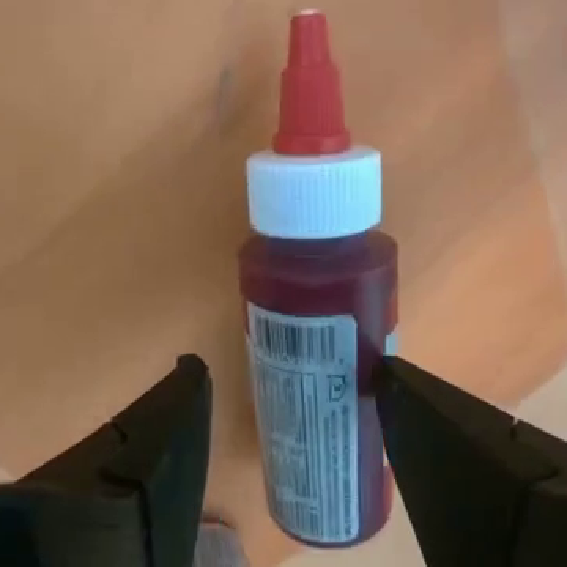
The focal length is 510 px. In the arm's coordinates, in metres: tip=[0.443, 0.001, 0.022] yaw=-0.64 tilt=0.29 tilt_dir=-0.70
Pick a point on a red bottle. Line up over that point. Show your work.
Red bottle: at (315, 300)
Where the gripper would land: (295, 373)
Gap right in the picture: about 0.000 m
Gap up in the picture: about 0.020 m
Picture right, in the arm's axes = (cos(yaw), sin(yaw)) = (cos(-0.64), sin(-0.64)) = (0.802, -0.597)
Picture up, in the arm's axes = (-sin(yaw), cos(yaw)) = (0.597, 0.802)
Move = gap right * picture right + gap up * picture up = 0.000 * (0.802, -0.597) + 0.020 * (0.597, 0.802) = (0.012, 0.016) m
Target = tip + move = (0.443, 0.001) + (0.012, 0.016) = (0.455, 0.017) m
Length of the move = sqrt(0.012^2 + 0.016^2) = 0.02000 m
Already lined up (within 0.02 m)? 0.02000 >= 0.02, so no
